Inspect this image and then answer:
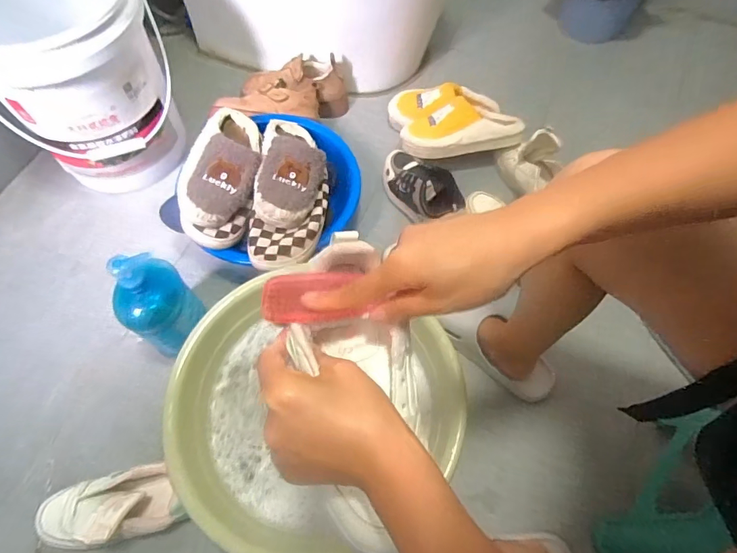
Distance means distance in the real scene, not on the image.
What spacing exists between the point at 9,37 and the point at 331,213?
0.719m

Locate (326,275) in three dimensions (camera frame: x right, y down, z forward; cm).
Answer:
(-3.3, -0.1, 35.1)

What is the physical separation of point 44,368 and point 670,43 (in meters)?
1.576

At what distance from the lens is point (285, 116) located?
2.971 feet

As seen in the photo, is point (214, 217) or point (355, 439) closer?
point (355, 439)

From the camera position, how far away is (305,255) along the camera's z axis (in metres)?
0.733

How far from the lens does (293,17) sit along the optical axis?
3.471ft

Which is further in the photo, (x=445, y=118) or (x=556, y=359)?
(x=445, y=118)

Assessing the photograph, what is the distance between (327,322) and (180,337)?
17.72 inches

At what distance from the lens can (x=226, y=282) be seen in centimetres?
86.3

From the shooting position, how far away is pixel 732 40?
3.649 ft

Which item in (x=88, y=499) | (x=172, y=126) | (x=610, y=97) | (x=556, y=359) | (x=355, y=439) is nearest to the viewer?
(x=355, y=439)

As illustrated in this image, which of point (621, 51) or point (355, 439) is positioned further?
point (621, 51)

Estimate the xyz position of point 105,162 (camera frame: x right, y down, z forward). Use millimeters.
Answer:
(-492, -213, 829)

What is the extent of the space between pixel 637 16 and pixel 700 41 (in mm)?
169

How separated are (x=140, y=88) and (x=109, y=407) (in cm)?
56.0

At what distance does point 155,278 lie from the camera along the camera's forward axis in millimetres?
667

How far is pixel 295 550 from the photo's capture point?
536mm

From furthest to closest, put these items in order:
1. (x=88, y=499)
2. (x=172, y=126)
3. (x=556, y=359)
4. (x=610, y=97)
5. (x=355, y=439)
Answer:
(x=610, y=97) → (x=172, y=126) → (x=556, y=359) → (x=88, y=499) → (x=355, y=439)

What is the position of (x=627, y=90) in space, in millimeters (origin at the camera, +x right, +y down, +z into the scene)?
(641, -460, 1097)

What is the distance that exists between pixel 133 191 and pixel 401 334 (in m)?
0.818

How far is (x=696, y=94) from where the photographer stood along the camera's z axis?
1071 mm

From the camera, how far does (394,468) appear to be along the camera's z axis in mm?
266
